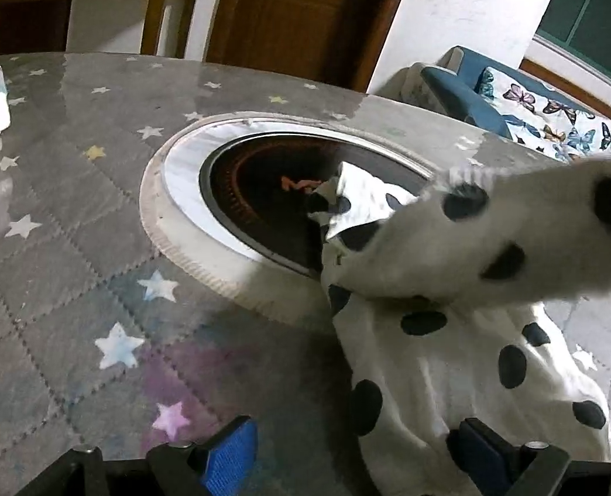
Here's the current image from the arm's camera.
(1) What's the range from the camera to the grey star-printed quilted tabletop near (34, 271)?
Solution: About 206 millimeters.
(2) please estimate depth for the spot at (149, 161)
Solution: About 324 millimeters.
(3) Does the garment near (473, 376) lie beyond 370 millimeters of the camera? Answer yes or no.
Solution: No
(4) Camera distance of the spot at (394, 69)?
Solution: Its depth is about 2195 millimeters.
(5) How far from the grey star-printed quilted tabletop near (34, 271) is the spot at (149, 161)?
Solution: Roughly 143 millimeters in a straight line.
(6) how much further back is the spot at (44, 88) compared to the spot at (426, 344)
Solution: It's 248 millimeters farther away.
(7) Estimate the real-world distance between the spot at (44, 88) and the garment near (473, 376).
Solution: That's roughly 524 millimeters.
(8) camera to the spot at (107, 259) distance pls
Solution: The depth is 226 millimeters.
